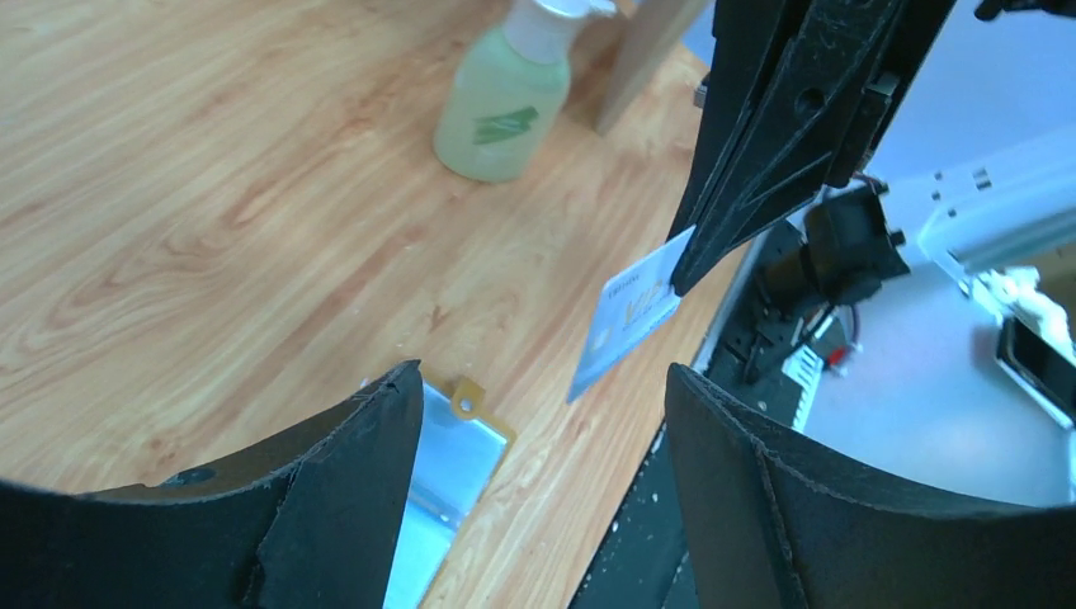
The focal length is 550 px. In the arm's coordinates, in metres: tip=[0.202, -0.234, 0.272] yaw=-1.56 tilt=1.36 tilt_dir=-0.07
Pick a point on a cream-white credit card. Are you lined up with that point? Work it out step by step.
Cream-white credit card: pixel (637, 301)
Where the gripper would land if it went straight down: (406, 492)
Offset right in the picture ≈ 0.040 m
Offset up in the picture ≈ 0.037 m
Picture right, in the arm's axes = (cos(yaw), sin(yaw)) = (cos(-1.56), sin(-1.56)) = (0.011, -1.000)
Picture up, in the arm's axes = (-sin(yaw), cos(yaw)) = (1.000, 0.011)
Move = offset right · picture right + offset up · picture up = 0.040 · (0.011, -1.000) + 0.037 · (1.000, 0.011) = (0.037, -0.040) m
New position = tip + move = (0.202, -0.234) + (0.037, -0.040) = (0.239, -0.274) m
Length of the move = √(0.037² + (-0.040)²) = 0.054 m
Lined up (within 0.02 m)? 0.054 ≥ 0.02, so no
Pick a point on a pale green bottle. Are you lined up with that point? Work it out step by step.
Pale green bottle: pixel (513, 75)
Where the gripper would land if it went straight down: (406, 492)
Offset right in the picture ≈ 0.024 m
Offset up in the picture ≈ 0.264 m
Picture right, in the arm's axes = (cos(yaw), sin(yaw)) = (cos(-1.56), sin(-1.56)) = (0.011, -1.000)
Picture up, in the arm's axes = (-sin(yaw), cos(yaw)) = (1.000, 0.011)
Move = offset right · picture right + offset up · picture up = 0.024 · (0.011, -1.000) + 0.264 · (1.000, 0.011) = (0.264, -0.021) m
New position = tip + move = (0.202, -0.234) + (0.264, -0.021) = (0.466, -0.255) m
Length of the move = √(0.264² + (-0.021)²) = 0.265 m
Lined up (within 0.02 m)? 0.265 ≥ 0.02, so no
